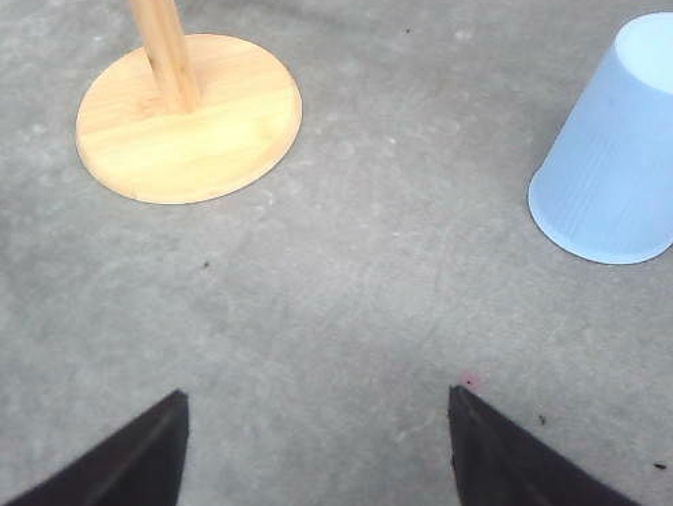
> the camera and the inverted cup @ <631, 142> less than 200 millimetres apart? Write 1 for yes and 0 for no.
0
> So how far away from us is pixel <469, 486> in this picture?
110 millimetres
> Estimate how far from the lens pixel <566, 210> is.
336 millimetres
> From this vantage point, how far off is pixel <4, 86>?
444 millimetres
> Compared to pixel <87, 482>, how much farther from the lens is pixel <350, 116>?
328 millimetres
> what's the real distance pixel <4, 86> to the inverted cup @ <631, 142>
413 millimetres
